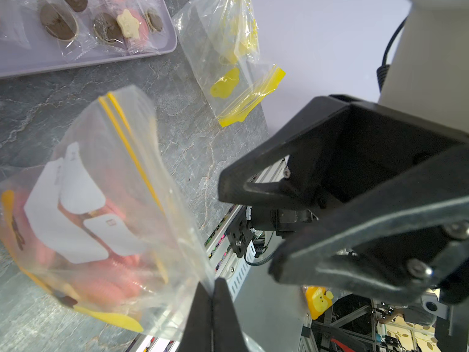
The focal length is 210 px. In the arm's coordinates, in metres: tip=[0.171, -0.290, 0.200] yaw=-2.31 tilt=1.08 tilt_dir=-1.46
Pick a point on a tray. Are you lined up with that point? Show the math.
Tray: pixel (0, 57)
Spot straight below the gripper: (64, 259)
Offset right in the picture ≈ -0.077 m
Offset up in the picture ≈ 0.164 m
Picture right, in the arm's axes = (cos(yaw), sin(yaw)) = (cos(-2.31), sin(-2.31)) = (-0.674, -0.739)
Picture up, in the arm's axes = (-sin(yaw), cos(yaw)) = (0.739, -0.674)
Move = offset right × picture right + offset up × picture up = -0.077 × (-0.674, -0.739) + 0.164 × (0.739, -0.674) = (0.173, -0.054) m
Goal = tip + move = (0.171, -0.290) + (0.173, -0.054) = (0.344, -0.344) m
Length of the move = √(0.173² + (-0.054)²) = 0.181 m
Lined up (within 0.02 m)? 0.181 ≥ 0.02, so no
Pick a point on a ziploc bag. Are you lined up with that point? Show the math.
Ziploc bag: pixel (214, 22)
Spot straight below the gripper: (64, 259)
Offset right in the picture ≈ 0.136 m
Offset up in the picture ≈ 0.335 m
Picture right, in the arm's axes = (cos(yaw), sin(yaw)) = (cos(-2.31), sin(-2.31)) = (-0.674, -0.739)
Picture up, in the arm's axes = (-sin(yaw), cos(yaw)) = (0.739, -0.674)
Move = offset right × picture right + offset up × picture up = 0.136 × (-0.674, -0.739) + 0.335 × (0.739, -0.674) = (0.156, -0.326) m
Goal = tip + move = (0.171, -0.290) + (0.156, -0.326) = (0.327, -0.616) m
Length of the move = √(0.156² + (-0.326)²) = 0.361 m
Lined up (within 0.02 m)? 0.361 ≥ 0.02, so no
